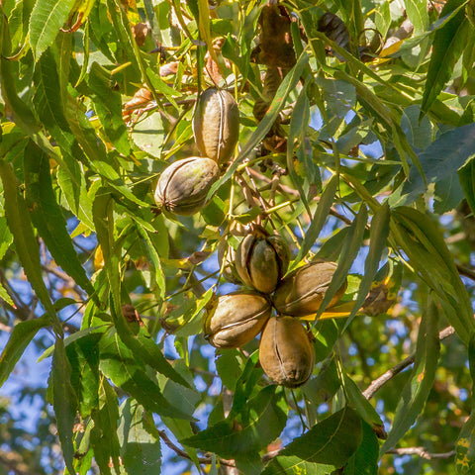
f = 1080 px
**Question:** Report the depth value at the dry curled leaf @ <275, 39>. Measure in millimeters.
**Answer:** 680 millimeters.

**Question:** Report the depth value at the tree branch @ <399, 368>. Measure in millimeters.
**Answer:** 825 millimeters.

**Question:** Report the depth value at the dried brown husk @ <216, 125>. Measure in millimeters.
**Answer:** 649 millimeters.

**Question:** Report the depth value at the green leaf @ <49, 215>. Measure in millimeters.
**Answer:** 623 millimeters.

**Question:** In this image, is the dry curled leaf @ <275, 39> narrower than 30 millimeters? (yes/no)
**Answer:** Yes.

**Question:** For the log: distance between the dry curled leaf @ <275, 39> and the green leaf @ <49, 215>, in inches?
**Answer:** 7.2 inches.

